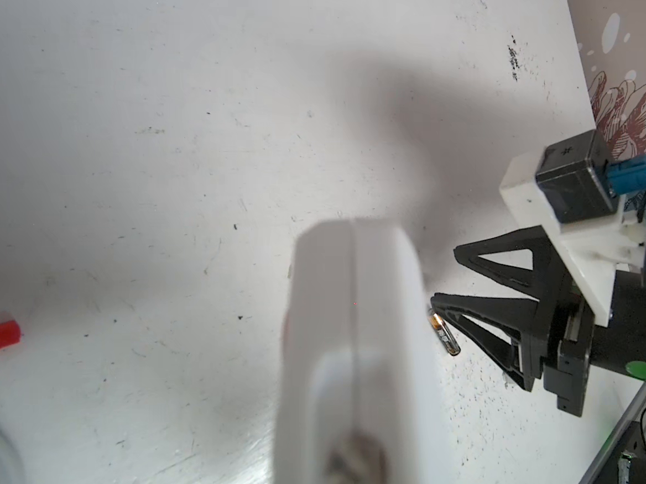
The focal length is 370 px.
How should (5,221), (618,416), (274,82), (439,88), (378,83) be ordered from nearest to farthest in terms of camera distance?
(5,221) < (274,82) < (378,83) < (439,88) < (618,416)

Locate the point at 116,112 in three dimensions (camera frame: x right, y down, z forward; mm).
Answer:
(-104, -62, 197)

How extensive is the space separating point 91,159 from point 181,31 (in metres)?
0.09

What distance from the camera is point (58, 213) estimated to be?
0.591 ft

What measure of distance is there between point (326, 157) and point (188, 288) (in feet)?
0.41

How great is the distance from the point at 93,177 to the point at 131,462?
12.5 centimetres

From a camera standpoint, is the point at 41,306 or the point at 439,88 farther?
the point at 439,88

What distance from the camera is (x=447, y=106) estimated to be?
0.36 meters

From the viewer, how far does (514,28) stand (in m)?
0.49

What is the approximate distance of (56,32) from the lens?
0.19 metres

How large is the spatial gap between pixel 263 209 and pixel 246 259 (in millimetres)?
31

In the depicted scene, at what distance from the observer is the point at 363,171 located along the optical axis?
0.945 feet

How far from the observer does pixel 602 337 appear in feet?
0.66

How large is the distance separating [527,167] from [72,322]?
0.22 metres

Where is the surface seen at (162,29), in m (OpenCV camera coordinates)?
(-0.090, -0.114, 0.215)

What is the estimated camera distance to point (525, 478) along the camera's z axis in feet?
1.17

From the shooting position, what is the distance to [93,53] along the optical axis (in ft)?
0.64

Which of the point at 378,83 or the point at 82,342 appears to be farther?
the point at 378,83

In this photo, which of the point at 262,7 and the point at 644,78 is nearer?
the point at 262,7

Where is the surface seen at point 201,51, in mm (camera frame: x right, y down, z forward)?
(-72, -108, 226)

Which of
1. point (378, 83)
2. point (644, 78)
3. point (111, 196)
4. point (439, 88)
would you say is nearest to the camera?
point (111, 196)

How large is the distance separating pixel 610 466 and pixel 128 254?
58.1 cm

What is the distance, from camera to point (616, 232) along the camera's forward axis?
6.75 inches
